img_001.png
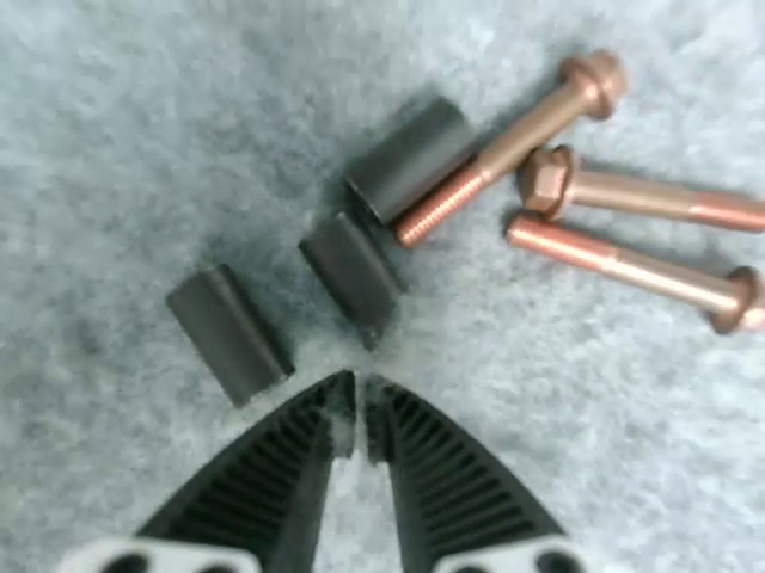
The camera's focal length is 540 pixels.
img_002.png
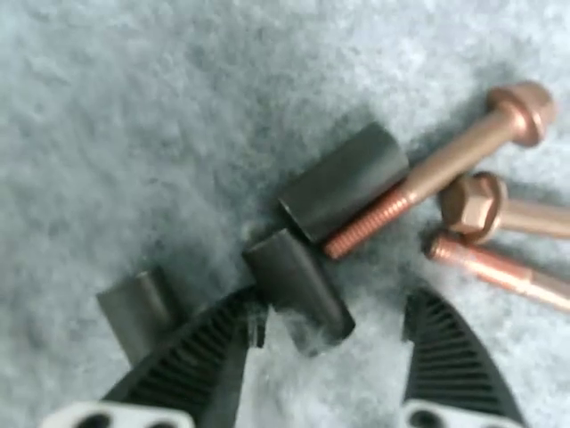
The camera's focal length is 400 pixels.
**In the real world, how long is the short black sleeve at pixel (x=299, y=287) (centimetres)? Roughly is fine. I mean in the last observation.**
4 centimetres

